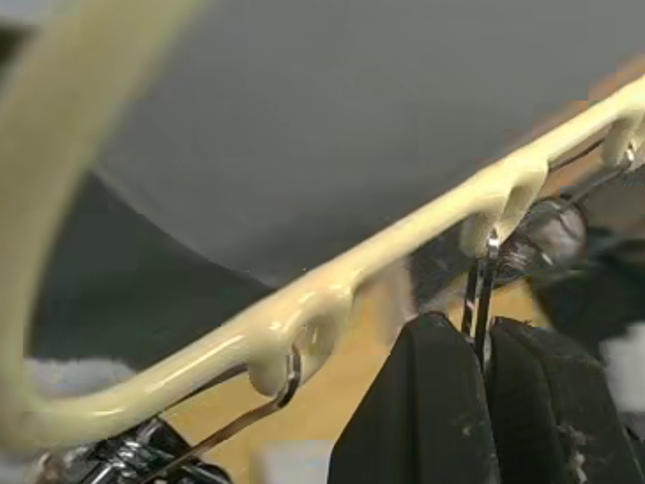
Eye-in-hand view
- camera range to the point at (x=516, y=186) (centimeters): 10.4
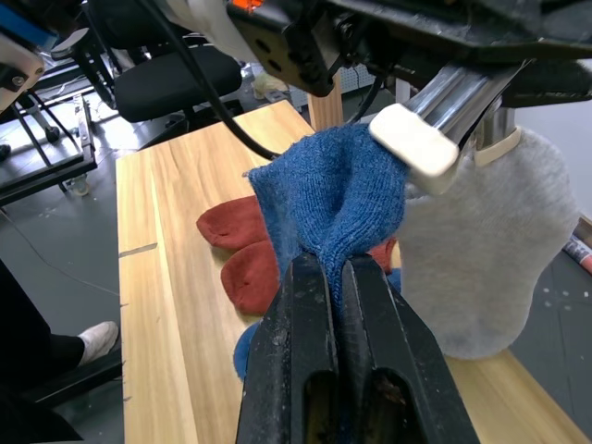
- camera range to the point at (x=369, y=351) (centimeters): 6.1
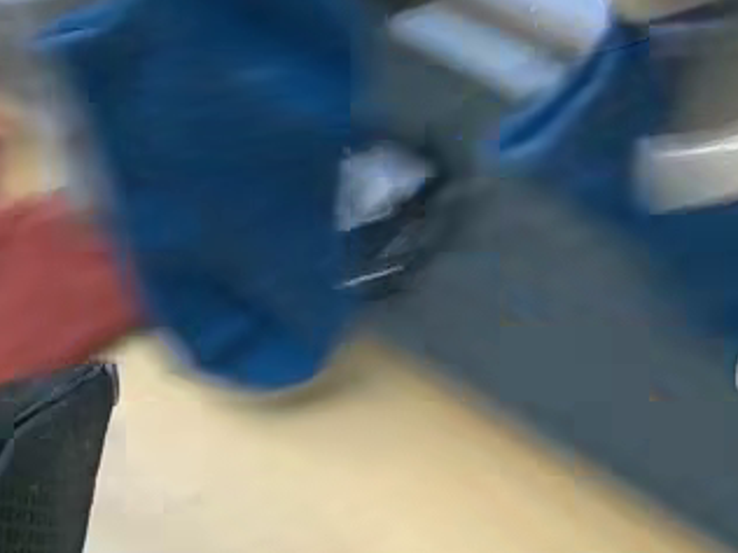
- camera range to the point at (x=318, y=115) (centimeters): 28.4
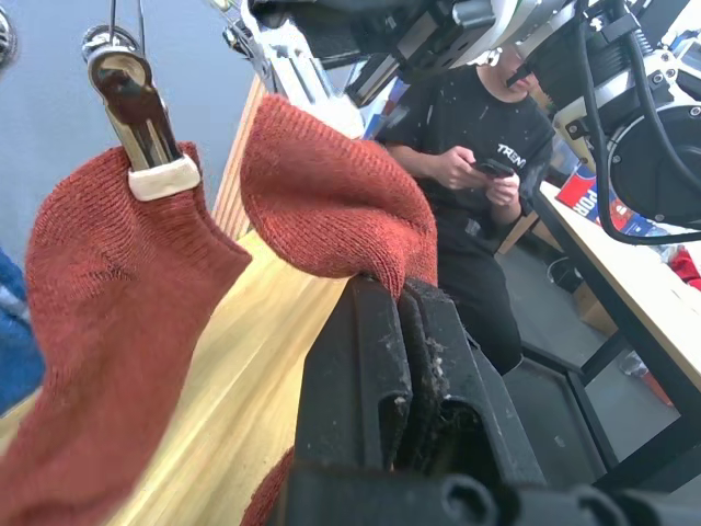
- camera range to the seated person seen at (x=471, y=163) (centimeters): 93.6
